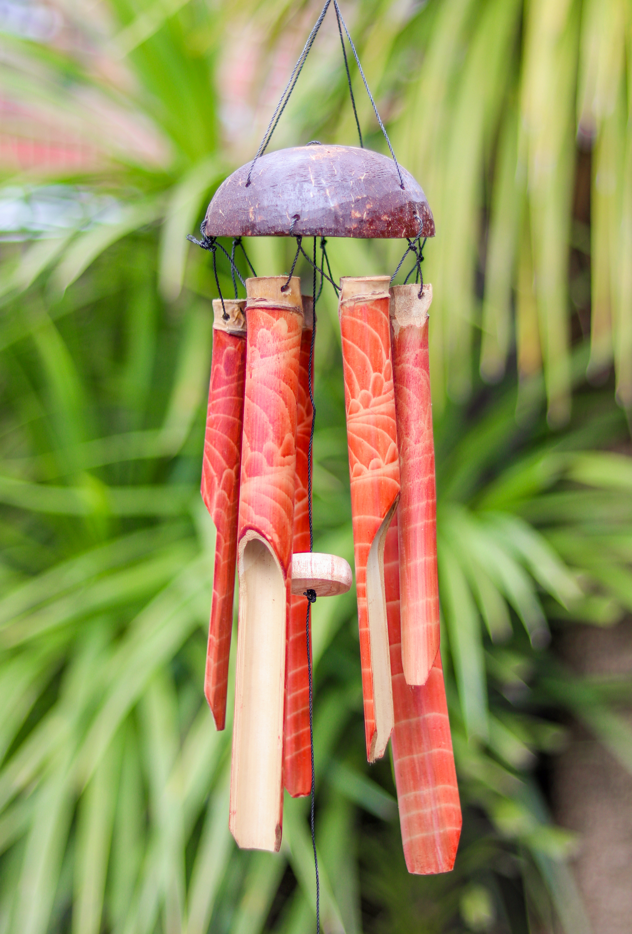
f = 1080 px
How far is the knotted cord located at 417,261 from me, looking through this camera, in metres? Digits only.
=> 0.576
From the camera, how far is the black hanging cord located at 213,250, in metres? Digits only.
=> 0.587
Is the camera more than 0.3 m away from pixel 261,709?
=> yes
